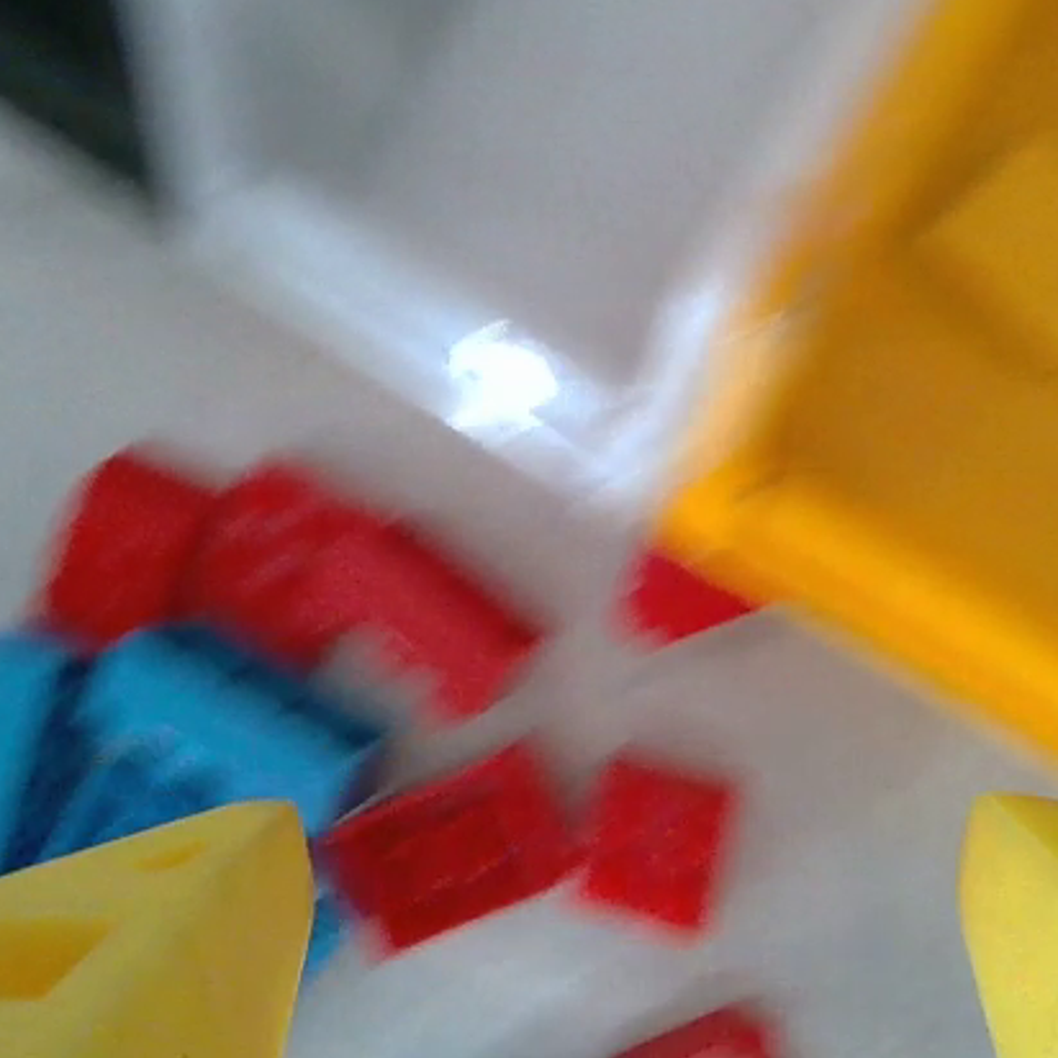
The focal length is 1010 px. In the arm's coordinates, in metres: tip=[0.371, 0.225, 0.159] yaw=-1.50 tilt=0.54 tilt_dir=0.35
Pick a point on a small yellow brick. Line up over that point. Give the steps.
Small yellow brick: at (1041, 247)
Where the gripper would land: (727, 654)
Offset right in the picture: about 0.067 m
Offset up in the picture: about 0.087 m
Picture right, in the arm's axes = (cos(yaw), sin(yaw)) = (cos(-1.50), sin(-1.50)) = (0.071, -0.997)
Picture up, in the arm's axes = (-sin(yaw), cos(yaw)) = (0.997, 0.071)
Move = offset right * picture right + offset up * picture up = 0.067 * (0.071, -0.997) + 0.087 * (0.997, 0.071) = (0.091, -0.061) m
New position = tip + move = (0.371, 0.225) + (0.091, -0.061) = (0.462, 0.164) m
Distance to move = sqrt(0.091^2 + (-0.061)^2) = 0.110 m
Lined up to begin with (within 0.02 m)? 0.110 >= 0.02, so no
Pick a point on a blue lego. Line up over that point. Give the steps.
Blue lego: at (19, 761)
Where the gripper would land: (727, 654)
Offset right in the picture: about -0.167 m
Offset up in the picture: about -0.024 m
Picture right, in the arm's axes = (cos(yaw), sin(yaw)) = (cos(-1.50), sin(-1.50)) = (0.071, -0.997)
Picture up, in the arm's axes = (-sin(yaw), cos(yaw)) = (0.997, 0.071)
Move = offset right * picture right + offset up * picture up = -0.167 * (0.071, -0.997) + (-0.024) * (0.997, 0.071) = (-0.036, 0.165) m
New position = tip + move = (0.371, 0.225) + (-0.036, 0.165) = (0.335, 0.390) m
Distance to move = sqrt((-0.036)^2 + 0.165^2) = 0.169 m
Lined up to begin with (within 0.02 m)? 0.169 >= 0.02, so no
